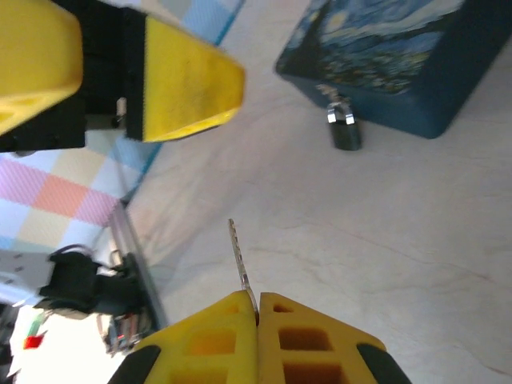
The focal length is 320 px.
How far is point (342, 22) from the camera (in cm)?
28.6
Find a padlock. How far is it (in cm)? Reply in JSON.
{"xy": [346, 128], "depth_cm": 30.2}
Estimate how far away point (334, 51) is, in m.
0.28
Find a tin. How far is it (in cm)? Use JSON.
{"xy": [400, 56], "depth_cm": 22.5}
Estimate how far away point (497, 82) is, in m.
0.24
